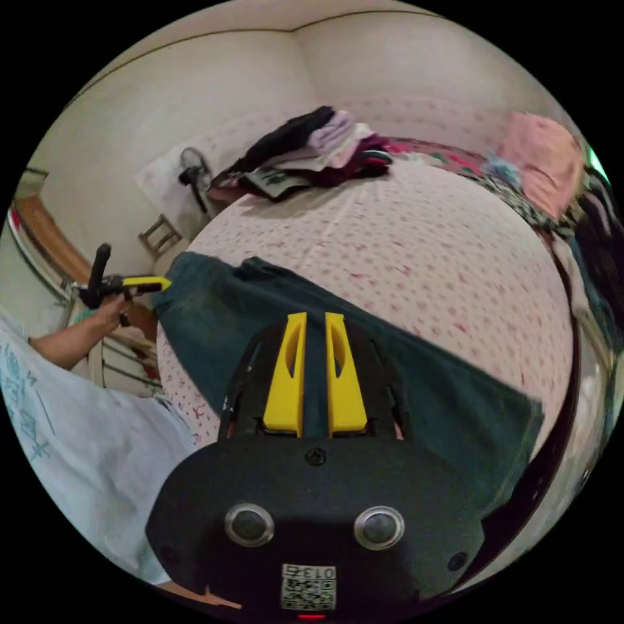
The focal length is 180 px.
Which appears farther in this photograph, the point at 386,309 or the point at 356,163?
the point at 356,163

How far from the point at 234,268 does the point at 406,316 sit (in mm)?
386

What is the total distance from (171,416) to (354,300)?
1.380 feet

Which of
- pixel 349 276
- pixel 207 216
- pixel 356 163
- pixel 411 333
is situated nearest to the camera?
pixel 411 333

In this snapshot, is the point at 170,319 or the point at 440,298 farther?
the point at 170,319

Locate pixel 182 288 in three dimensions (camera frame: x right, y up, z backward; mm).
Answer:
(-359, 77, -426)

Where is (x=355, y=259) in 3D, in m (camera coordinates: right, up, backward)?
(0.090, 0.121, -0.362)

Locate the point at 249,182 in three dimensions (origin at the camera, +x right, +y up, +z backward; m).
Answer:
(-0.251, 0.534, -0.589)

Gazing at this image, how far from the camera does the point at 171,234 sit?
136.6 cm

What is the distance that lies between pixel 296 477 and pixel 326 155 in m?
0.674

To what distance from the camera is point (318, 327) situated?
0.931 feet

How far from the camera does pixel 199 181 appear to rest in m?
1.094

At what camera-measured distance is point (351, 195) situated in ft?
1.681

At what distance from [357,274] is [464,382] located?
26.1 cm

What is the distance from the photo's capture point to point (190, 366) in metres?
0.310

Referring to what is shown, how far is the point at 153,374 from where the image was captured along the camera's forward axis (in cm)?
65.6

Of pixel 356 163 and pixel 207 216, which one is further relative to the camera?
pixel 207 216

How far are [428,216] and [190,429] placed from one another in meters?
0.735

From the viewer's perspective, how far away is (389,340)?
0.252 m

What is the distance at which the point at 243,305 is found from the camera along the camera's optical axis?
0.339 metres

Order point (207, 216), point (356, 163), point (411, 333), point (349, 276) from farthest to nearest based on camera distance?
point (207, 216) → point (356, 163) → point (349, 276) → point (411, 333)

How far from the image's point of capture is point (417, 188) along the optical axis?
1.581 ft

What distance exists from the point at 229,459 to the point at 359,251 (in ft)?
1.308
